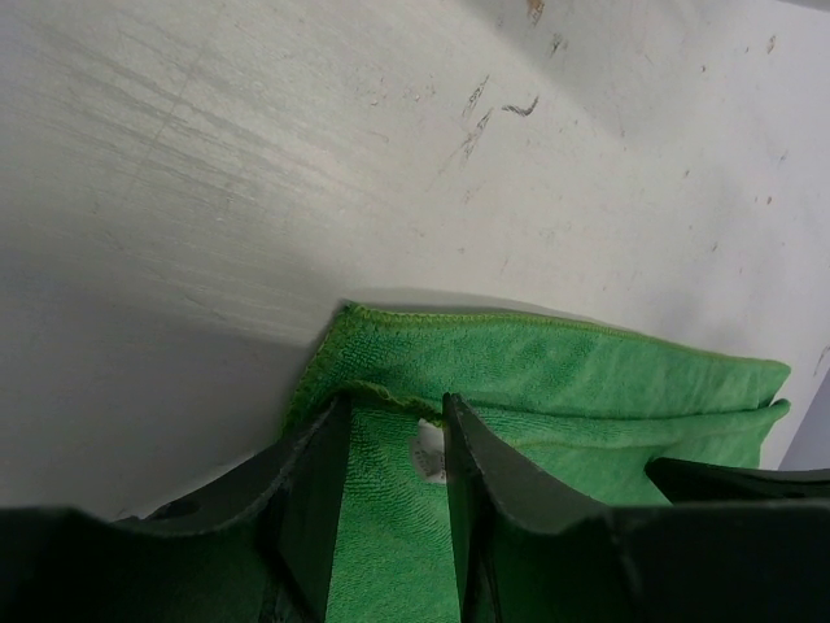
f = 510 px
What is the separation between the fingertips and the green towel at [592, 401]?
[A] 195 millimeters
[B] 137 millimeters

B

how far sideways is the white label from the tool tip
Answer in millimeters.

9 millimeters right

